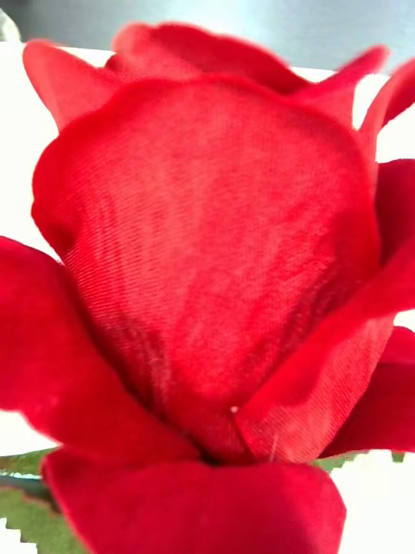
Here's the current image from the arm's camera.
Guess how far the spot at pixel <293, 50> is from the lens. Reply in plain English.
The spot at pixel <293, 50> sits about 11.4 inches away.
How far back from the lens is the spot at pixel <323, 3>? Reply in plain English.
Somewhere near 11.4 inches.
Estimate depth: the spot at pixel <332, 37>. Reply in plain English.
Looks like 11.3 inches.
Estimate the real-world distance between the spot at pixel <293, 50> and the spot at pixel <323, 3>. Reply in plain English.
Approximately 1.9 inches.
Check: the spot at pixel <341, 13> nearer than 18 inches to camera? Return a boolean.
true
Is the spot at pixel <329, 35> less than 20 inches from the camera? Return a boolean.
true
